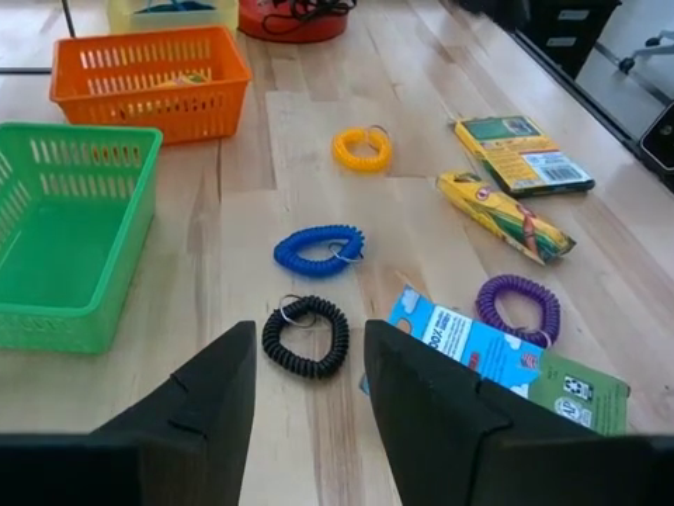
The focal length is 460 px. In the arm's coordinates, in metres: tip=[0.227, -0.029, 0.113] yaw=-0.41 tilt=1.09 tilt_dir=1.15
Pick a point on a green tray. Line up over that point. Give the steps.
Green tray: pixel (4, 273)
Spot straight below the gripper: (288, 495)
Error right in the image ≈ -0.176 m
Error up in the image ≈ 0.125 m
Image right, in the arm's axes = (cos(yaw), sin(yaw)) = (cos(-0.41), sin(-0.41)) = (0.917, -0.399)
Image up, in the arm's axes = (-sin(yaw), cos(yaw)) = (0.399, 0.917)
Move = error right * image right + error up * image up = -0.176 * (0.917, -0.399) + 0.125 * (0.399, 0.917) = (-0.112, 0.185) m
Goal = tip + move = (0.227, -0.029) + (-0.112, 0.185) = (0.115, 0.156) m
Distance to move = sqrt((-0.112)^2 + 0.185^2) = 0.216 m
Lined up already (within 0.02 m)? 0.216 >= 0.02, so no
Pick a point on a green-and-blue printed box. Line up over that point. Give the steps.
Green-and-blue printed box: pixel (551, 380)
Spot straight below the gripper: (288, 495)
Error right in the image ≈ 0.128 m
Error up in the image ≈ 0.045 m
Image right, in the arm's axes = (cos(yaw), sin(yaw)) = (cos(-0.41), sin(-0.41)) = (0.917, -0.399)
Image up, in the arm's axes = (-sin(yaw), cos(yaw)) = (0.399, 0.917)
Move = error right * image right + error up * image up = 0.128 * (0.917, -0.399) + 0.045 * (0.399, 0.917) = (0.135, -0.010) m
Goal = tip + move = (0.227, -0.029) + (0.135, -0.010) = (0.362, -0.039) m
Distance to move = sqrt(0.135^2 + (-0.010)^2) = 0.135 m
Lined up already (within 0.02 m)? 0.135 >= 0.02, so no
